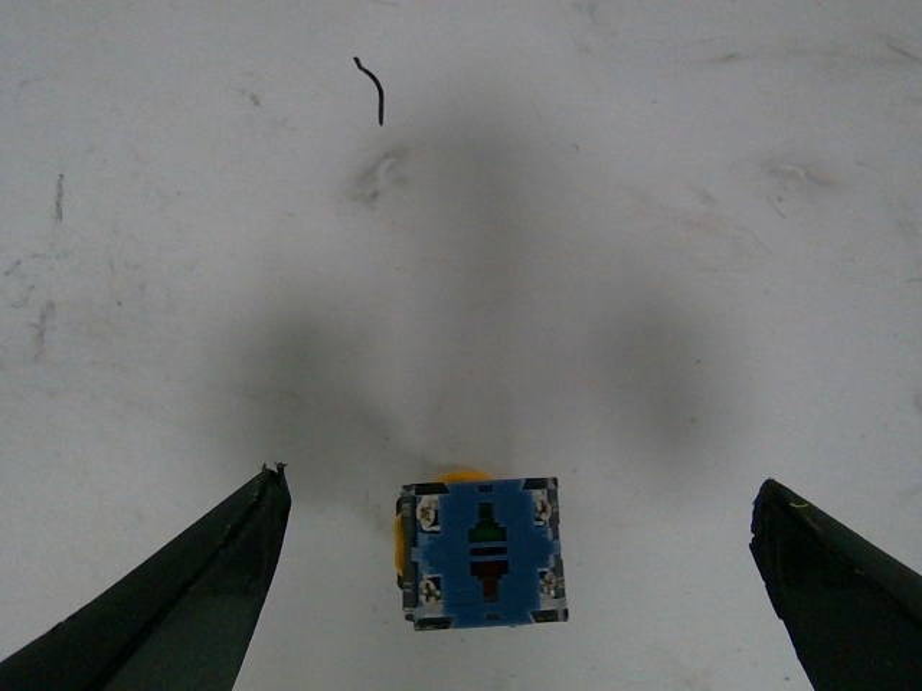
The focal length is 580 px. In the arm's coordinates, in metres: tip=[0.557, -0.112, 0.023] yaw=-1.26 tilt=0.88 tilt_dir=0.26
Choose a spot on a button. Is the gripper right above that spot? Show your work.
Button: pixel (487, 554)
Going straight down, the gripper lands at: (494, 490)
Gap right in the image ≈ -0.001 m
Gap up in the image ≈ -0.013 m
Image right, in the arm's axes = (cos(yaw), sin(yaw)) = (cos(-1.26), sin(-1.26)) = (0.306, -0.952)
Image up, in the arm's axes = (-sin(yaw), cos(yaw)) = (0.952, 0.306)
Move = gap right × image right + gap up × image up = -0.001 × (0.306, -0.952) + (-0.013) × (0.952, 0.306) = (-0.013, -0.003) m
New position = tip + move = (0.557, -0.112) + (-0.013, -0.003) = (0.544, -0.115) m
Distance to move = √((-0.013)² + (-0.003)²) = 0.013 m
Lined up (within 0.02 m)? 0.013 < 0.02, so yes
